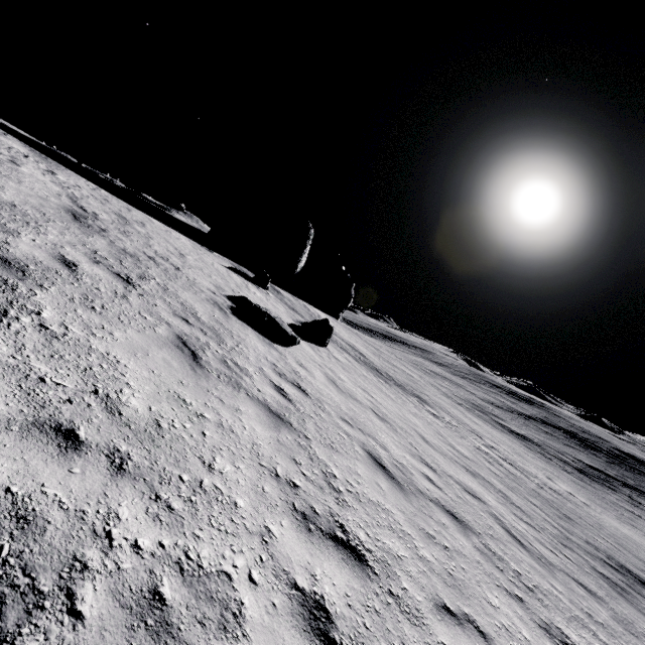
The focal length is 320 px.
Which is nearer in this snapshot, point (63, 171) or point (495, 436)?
point (63, 171)

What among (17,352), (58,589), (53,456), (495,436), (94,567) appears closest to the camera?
(58,589)

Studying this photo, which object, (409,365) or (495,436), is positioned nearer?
(495,436)

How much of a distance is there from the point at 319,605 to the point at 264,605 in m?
0.55

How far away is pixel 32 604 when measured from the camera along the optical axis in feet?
4.93

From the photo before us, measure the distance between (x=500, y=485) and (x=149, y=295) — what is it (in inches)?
534

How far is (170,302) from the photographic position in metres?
6.73

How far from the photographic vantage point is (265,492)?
3307mm

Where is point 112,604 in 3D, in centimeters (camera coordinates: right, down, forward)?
(-110, 148, 169)

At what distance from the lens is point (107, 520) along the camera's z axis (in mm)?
2051

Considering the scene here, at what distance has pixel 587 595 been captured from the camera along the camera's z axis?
7.01 meters

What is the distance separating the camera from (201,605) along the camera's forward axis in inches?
77.3

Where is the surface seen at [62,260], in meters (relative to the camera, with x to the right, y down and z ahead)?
(-4.17, -1.00, 5.18)

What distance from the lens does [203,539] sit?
93.0 inches

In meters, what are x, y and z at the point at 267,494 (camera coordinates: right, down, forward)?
(-0.56, 1.76, 3.30)

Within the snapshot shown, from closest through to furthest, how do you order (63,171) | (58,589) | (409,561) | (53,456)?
(58,589) < (53,456) < (409,561) < (63,171)

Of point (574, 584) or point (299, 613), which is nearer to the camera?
point (299, 613)

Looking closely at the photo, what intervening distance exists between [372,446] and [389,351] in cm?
3689

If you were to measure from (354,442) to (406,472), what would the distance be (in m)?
1.48

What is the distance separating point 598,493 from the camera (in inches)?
909

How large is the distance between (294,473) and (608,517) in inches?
928

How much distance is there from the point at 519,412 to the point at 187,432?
51478mm

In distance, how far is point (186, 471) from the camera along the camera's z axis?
286 centimetres
